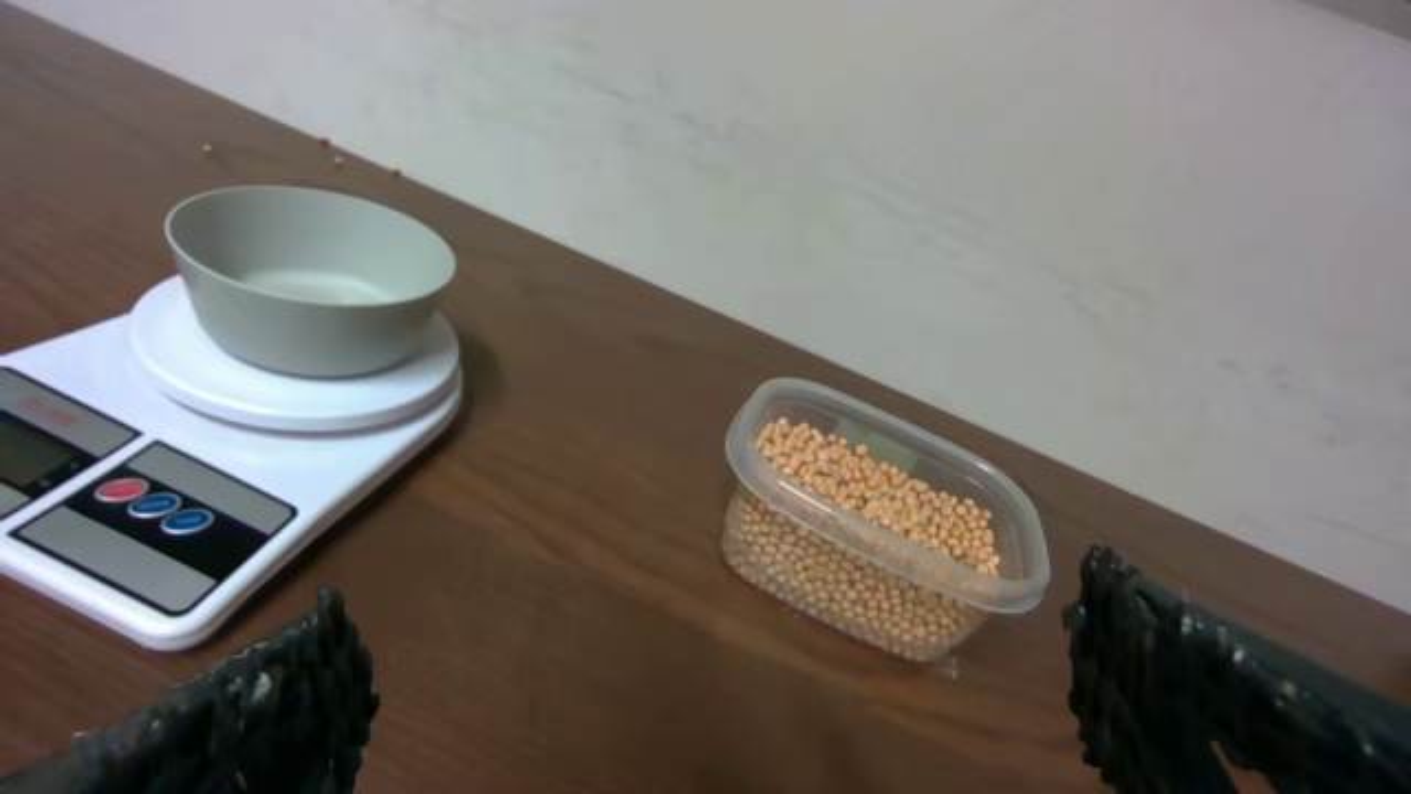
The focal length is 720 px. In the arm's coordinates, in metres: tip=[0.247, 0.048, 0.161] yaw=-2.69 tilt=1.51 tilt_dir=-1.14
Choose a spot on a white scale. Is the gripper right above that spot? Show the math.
White scale: at (188, 459)
Going straight down, the gripper lands: below the image
Error right in the image ≈ -0.164 m
Error up in the image ≈ 0.164 m
Image right, in the arm's axes = (cos(yaw), sin(yaw)) = (cos(-2.69), sin(-2.69)) = (-0.900, -0.436)
Image up, in the arm's axes = (-sin(yaw), cos(yaw)) = (0.436, -0.900)
Move = error right × image right + error up × image up = -0.164 × (-0.900, -0.436) + 0.164 × (0.436, -0.900) = (0.219, -0.076) m
Goal = tip + move = (0.247, 0.048) + (0.219, -0.076) = (0.466, -0.028) m
Length of the move = √(0.219² + (-0.076)²) = 0.232 m
Lined up (within 0.02 m)? 0.232 ≥ 0.02, so no
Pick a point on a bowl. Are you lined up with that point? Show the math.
Bowl: at (316, 272)
Going straight down, the gripper lands: below the image
Error right in the image ≈ -0.178 m
Error up in the image ≈ 0.294 m
Image right, in the arm's axes = (cos(yaw), sin(yaw)) = (cos(-2.69), sin(-2.69)) = (-0.900, -0.436)
Image up, in the arm's axes = (-sin(yaw), cos(yaw)) = (0.436, -0.900)
Move = error right × image right + error up × image up = -0.178 × (-0.900, -0.436) + 0.294 × (0.436, -0.900) = (0.288, -0.187) m
Goal = tip + move = (0.247, 0.048) + (0.288, -0.187) = (0.535, -0.139) m
Length of the move = √(0.288² + (-0.187)²) = 0.343 m
Lined up (within 0.02 m)? 0.343 ≥ 0.02, so no
